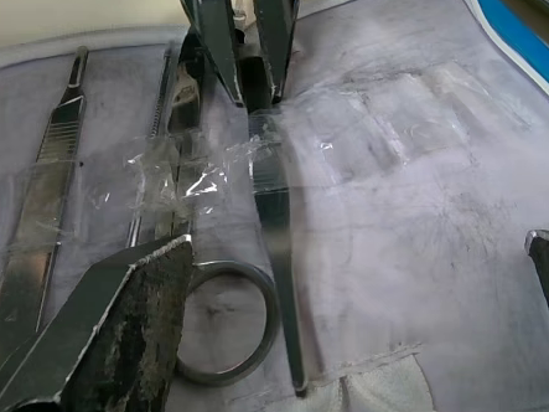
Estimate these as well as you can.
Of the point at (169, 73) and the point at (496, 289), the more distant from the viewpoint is the point at (169, 73).
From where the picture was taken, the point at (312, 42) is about 6 inches away.
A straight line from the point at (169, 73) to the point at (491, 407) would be 5 inches long.
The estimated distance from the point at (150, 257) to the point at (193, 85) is 3 inches.
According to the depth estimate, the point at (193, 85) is 6 inches from the camera.
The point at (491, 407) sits 3 inches from the camera.
